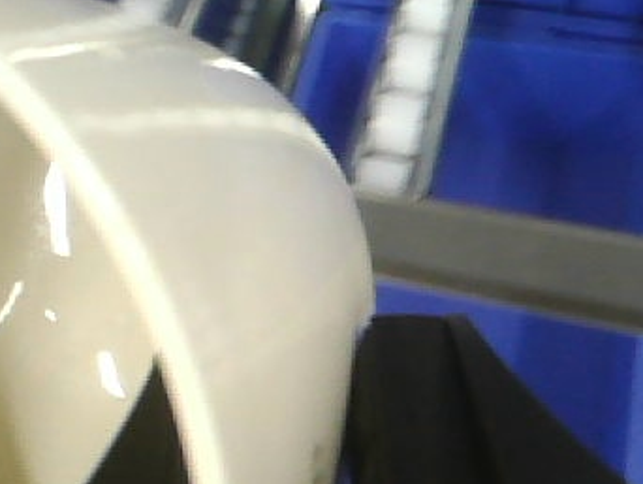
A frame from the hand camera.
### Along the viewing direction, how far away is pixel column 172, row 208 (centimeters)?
8.3 centimeters

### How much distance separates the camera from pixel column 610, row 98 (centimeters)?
89.5 centimeters

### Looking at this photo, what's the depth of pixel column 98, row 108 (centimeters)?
8.2 centimeters

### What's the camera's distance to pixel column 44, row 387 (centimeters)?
17.2 centimeters

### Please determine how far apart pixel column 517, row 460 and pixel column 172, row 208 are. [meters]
0.037 meters

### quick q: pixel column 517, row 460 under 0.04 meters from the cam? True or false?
false

